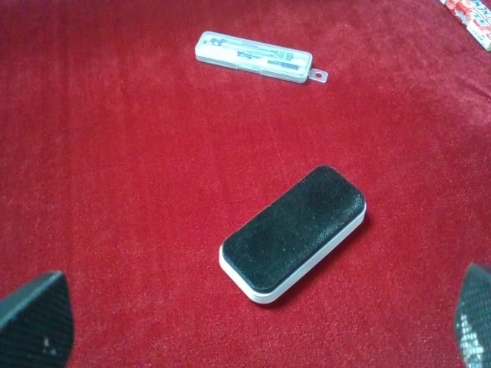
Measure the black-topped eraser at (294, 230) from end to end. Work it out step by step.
Real span ≈ 12.6 cm
Opposite edges: (235, 282), (349, 183)
Apparent span = sqrt((349 - 235)^2 + (282 - 183)^2) = 151 px
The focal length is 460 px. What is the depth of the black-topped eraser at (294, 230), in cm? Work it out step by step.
Depth = focal length * real span / apparent span = 460 * 12.6 / 151 = 38.4 cm
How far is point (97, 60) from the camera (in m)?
0.508
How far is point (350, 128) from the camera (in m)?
0.464
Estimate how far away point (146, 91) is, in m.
0.486
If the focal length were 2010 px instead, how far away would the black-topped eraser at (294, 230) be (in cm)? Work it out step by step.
Depth = focal length * real span / apparent span = 2010 * 12.6 / 151 = 167.7 cm
